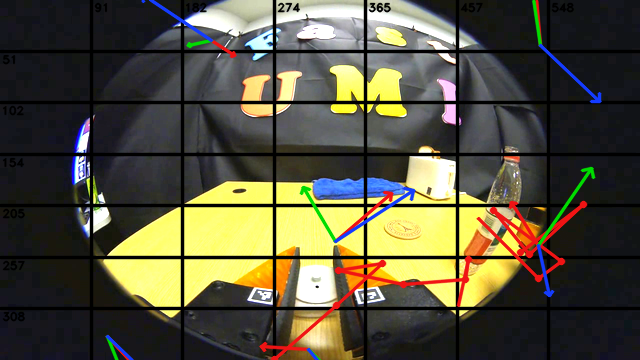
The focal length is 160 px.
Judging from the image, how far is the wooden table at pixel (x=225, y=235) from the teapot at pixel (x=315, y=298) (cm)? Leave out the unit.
26.7
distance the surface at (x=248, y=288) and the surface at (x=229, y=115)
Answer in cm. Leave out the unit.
80.6
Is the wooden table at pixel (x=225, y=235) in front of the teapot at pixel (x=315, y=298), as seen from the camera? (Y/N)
N.
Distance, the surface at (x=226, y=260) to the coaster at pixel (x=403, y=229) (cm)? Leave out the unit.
34.5
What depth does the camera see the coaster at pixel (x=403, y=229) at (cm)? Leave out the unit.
29.6
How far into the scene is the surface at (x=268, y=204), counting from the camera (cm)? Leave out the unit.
44.2
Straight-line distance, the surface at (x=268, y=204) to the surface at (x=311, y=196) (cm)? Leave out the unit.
14.7
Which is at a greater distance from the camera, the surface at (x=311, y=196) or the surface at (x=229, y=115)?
surface at (x=229, y=115)
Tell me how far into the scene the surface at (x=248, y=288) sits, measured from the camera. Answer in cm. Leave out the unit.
6.4
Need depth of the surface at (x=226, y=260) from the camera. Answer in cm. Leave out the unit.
19.8
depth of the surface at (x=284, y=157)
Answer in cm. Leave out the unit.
66.8
